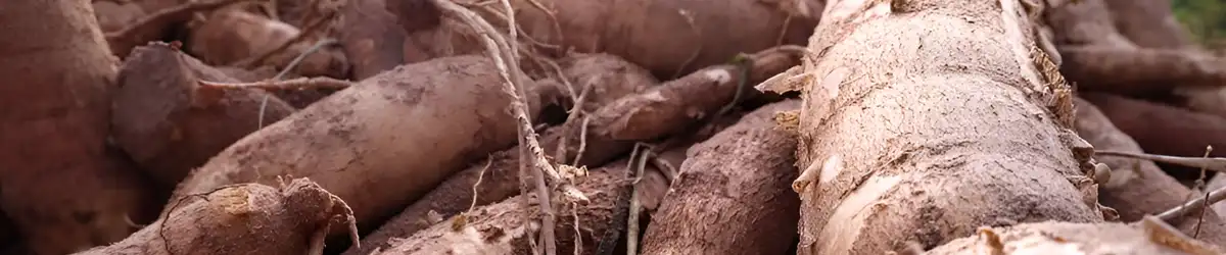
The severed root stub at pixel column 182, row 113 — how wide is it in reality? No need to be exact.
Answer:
3 inches
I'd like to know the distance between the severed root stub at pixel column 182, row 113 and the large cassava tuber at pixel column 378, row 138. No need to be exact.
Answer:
5 inches
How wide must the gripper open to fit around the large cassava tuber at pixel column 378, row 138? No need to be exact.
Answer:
3 inches
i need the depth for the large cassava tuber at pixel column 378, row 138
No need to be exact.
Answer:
32 inches
